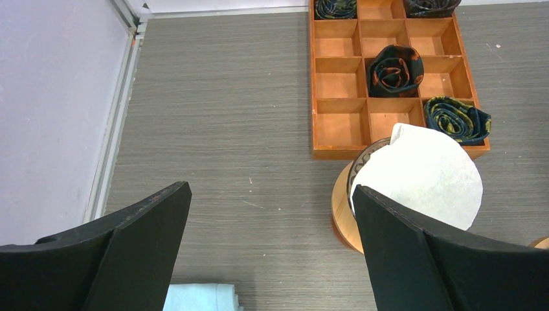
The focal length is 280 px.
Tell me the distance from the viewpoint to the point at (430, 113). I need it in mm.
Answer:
It's roughly 432 millimetres from the lens.
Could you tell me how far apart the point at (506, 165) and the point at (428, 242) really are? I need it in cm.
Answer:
Somewhere around 49.4 centimetres.
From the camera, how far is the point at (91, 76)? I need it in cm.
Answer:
About 52.4 centimetres from the camera.
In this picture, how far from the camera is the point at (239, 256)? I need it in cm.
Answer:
The camera is 42.3 centimetres from the point at (239, 256).
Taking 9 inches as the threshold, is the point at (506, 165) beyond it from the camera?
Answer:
yes
